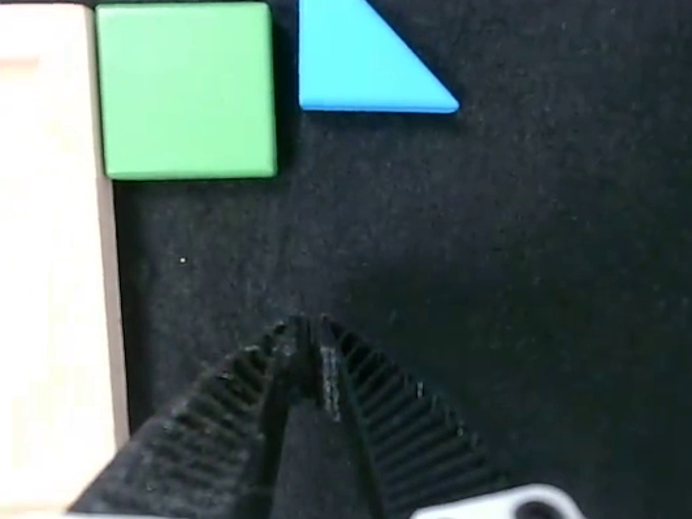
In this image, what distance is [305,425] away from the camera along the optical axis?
141mm

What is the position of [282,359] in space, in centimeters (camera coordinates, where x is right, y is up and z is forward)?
(-1.2, -1.9, 11.4)

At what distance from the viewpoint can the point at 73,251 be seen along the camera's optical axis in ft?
0.435

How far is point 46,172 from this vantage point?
0.130 meters

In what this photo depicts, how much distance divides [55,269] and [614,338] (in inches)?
5.12

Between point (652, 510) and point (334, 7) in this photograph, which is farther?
point (652, 510)

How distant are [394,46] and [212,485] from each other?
9.2 centimetres

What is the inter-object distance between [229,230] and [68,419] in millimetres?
55

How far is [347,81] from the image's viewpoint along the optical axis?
0.126 metres

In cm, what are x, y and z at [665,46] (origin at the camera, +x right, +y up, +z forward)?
(7.4, 5.0, 13.6)

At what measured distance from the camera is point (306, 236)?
137mm

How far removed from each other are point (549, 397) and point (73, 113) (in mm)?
126

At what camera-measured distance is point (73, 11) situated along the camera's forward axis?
127 mm

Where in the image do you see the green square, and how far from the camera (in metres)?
(186, 91), 0.125 metres

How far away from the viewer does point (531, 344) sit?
14.1 cm

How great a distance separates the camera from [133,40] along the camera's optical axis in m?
0.124
